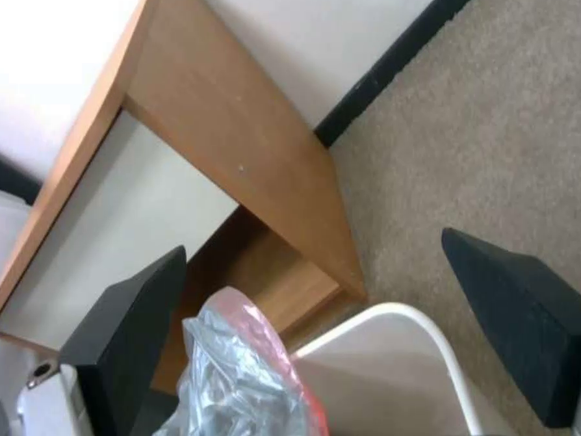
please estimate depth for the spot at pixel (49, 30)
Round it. 54 centimeters
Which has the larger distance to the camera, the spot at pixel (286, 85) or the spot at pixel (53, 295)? the spot at pixel (286, 85)
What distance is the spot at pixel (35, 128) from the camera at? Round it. 63 centimeters
